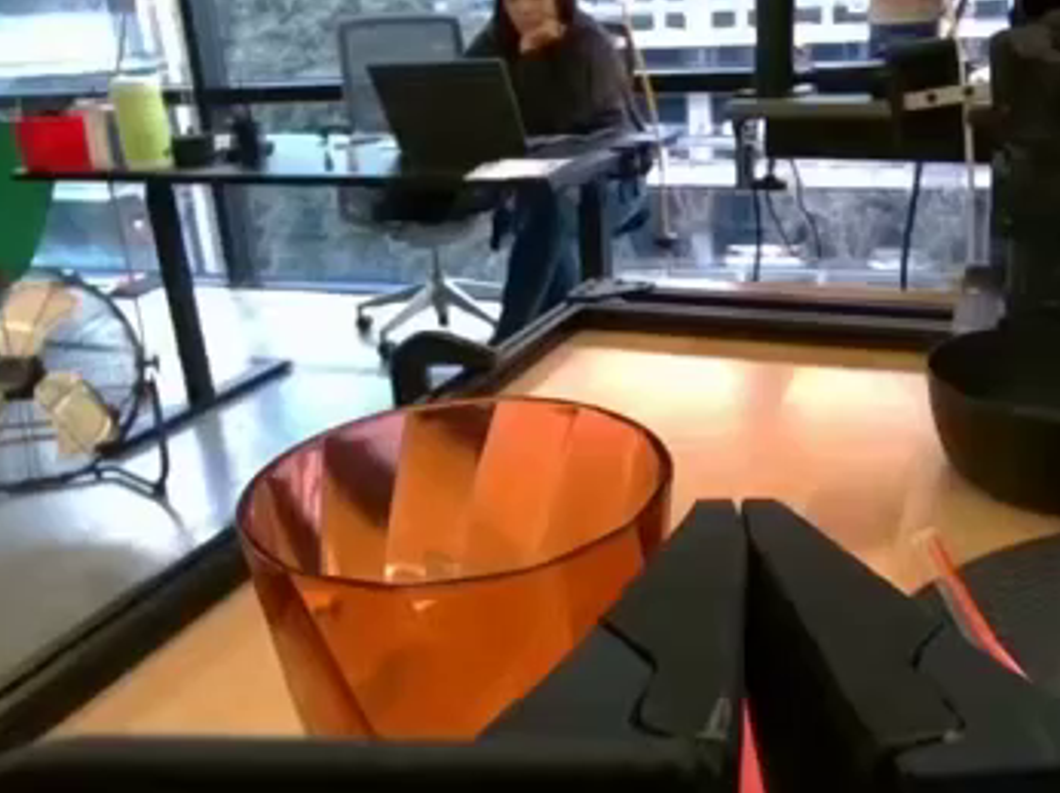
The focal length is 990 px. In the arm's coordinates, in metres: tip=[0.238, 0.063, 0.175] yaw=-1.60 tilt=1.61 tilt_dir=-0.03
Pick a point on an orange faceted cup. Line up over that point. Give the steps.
Orange faceted cup: at (454, 525)
Going straight down, the gripper lands: below the image
Error right in the image ≈ -0.048 m
Error up in the image ≈ 0.092 m
Image right, in the arm's axes = (cos(yaw), sin(yaw)) = (cos(-1.60), sin(-1.60)) = (-0.029, -1.000)
Image up, in the arm's axes = (-sin(yaw), cos(yaw)) = (1.000, -0.029)
Move = error right × image right + error up × image up = -0.048 × (-0.029, -1.000) + 0.092 × (1.000, -0.029) = (0.093, 0.045) m
New position = tip + move = (0.238, 0.063) + (0.093, 0.045) = (0.331, 0.108) m
Distance to move = √(0.093² + 0.045²) = 0.103 m
Lined up before the move (within 0.02 m)? 0.103 ≥ 0.02, so no
